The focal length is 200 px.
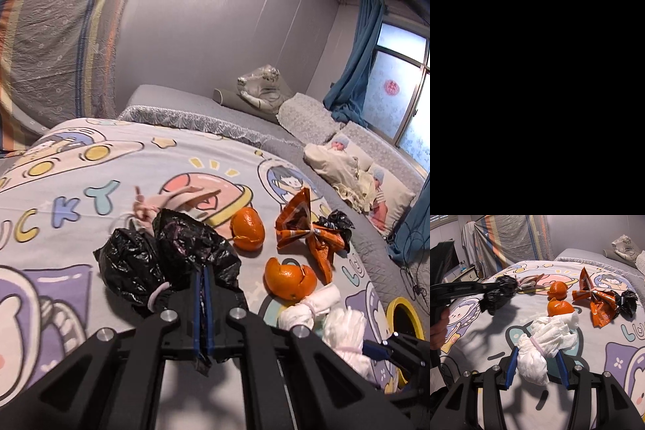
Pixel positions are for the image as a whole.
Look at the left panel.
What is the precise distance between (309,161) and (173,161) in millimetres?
1052

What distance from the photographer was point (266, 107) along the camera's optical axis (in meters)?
1.882

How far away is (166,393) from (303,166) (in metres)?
1.219

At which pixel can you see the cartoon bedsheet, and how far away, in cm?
(44,198), 20.0 cm

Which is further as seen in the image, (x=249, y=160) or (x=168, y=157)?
(x=249, y=160)

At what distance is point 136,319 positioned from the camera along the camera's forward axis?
0.150 meters

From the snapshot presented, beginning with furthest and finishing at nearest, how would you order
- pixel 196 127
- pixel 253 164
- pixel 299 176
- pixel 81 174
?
pixel 196 127 → pixel 299 176 → pixel 253 164 → pixel 81 174

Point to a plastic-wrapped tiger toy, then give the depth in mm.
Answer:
[261,88], 1787 mm

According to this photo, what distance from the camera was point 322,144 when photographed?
153.6 centimetres

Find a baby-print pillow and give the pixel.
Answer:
(388, 195)

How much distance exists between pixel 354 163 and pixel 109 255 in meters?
1.336

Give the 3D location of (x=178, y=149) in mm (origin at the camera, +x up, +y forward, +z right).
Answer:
(135, 399, -73)

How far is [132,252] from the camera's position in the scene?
12.8 centimetres

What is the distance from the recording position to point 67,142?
0.309m

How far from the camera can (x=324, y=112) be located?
1.595 meters

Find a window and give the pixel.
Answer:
[411,99]

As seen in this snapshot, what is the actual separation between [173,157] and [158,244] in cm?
28.0

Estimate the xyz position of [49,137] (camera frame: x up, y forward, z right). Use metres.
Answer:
(0.179, 0.314, -0.358)

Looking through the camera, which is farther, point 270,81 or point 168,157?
point 270,81

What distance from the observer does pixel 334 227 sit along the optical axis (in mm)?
328

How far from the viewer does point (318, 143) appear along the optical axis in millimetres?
1577
